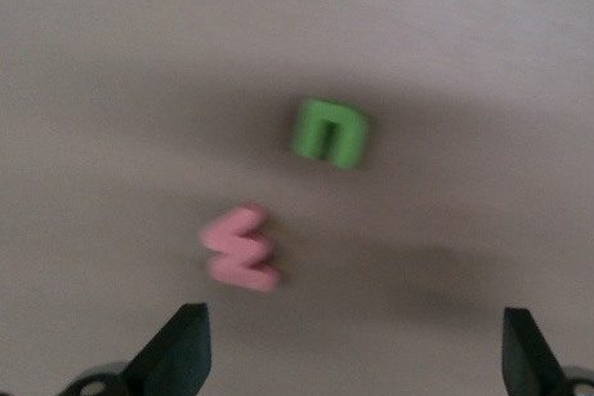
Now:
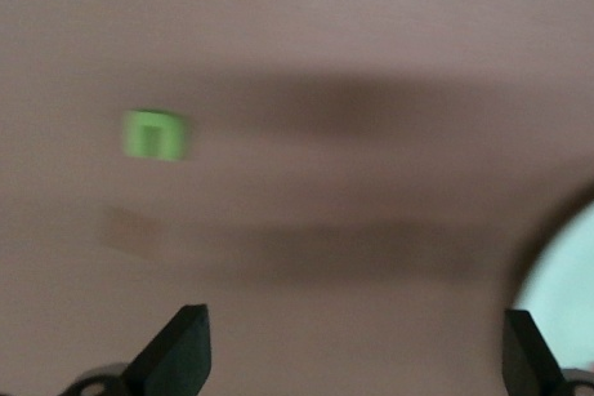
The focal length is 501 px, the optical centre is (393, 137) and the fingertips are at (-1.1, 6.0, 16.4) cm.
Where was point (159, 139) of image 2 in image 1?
[337, 140]
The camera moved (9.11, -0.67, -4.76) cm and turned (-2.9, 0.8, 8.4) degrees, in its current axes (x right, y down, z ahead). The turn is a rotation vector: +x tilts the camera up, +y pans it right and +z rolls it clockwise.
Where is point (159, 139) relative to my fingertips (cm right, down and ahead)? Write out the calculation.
In image 1: (337, 140)
Lens distortion: small
Corrected for the turn = (337, 140) rotated by (2.9, -0.8, -8.4) degrees = (329, 123)
Parallax in x = 329 - 159 = 170 px
Pixels from centre = 329 - 393 = -64 px
Depth = (focal length × move right - pixels from centre × move ahead) / parallax = (501 × 9.11 - (-64) × (-4.76)) / 170 = (4564.11 - 304.64) / 170 = 4259.47 / 170 = 25.1 cm
Right of the camera = (x - centre x) × depth / focal length = (159 - 393) × 25.1 / 501 = -11.7 cm
Down from the camera = (y - centre y) × depth / focal length = (139 - 137) × 25.1 / 501 = 0.1 cm
From the fingertips = (right, down, depth) - fingertips = (-11.7, 0.1, 25.1) - (-1.1, 6.0, 16.4) = (-10.6, -5.9, 8.7) cm
Is that point where the fingertips would close? no
